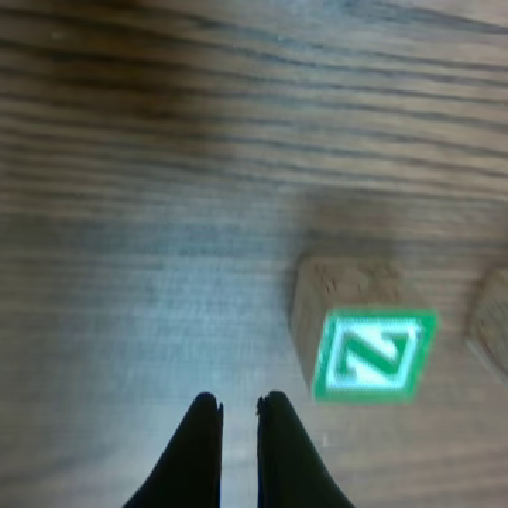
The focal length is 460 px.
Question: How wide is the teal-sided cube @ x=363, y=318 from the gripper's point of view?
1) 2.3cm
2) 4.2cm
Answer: 2

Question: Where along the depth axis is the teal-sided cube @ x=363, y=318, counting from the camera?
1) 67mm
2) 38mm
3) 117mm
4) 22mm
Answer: 3

